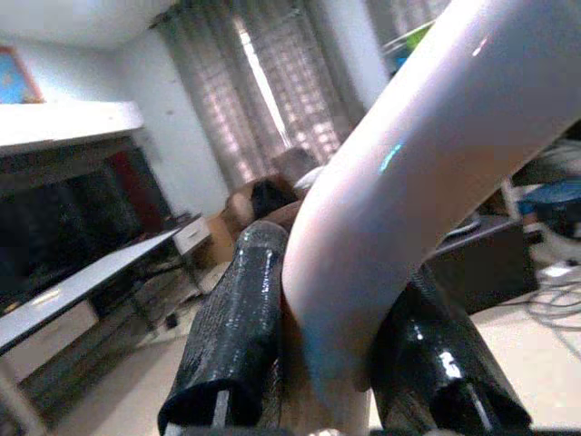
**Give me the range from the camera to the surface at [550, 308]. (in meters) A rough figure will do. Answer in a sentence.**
Along the camera's viewing axis, the surface at [550, 308] is 1.17 m out.

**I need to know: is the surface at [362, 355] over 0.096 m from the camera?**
No

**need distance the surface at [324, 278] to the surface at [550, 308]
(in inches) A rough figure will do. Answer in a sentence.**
The surface at [324, 278] and the surface at [550, 308] sit about 56 in from each other.

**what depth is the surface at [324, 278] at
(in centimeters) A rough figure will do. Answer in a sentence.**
Along the camera's viewing axis, the surface at [324, 278] is 6 cm out.

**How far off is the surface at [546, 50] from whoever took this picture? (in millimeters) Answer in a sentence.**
Looking through the camera, the surface at [546, 50] is about 75 mm away.

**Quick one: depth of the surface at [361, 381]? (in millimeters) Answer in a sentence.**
In camera coordinates, the surface at [361, 381] has a depth of 69 mm.

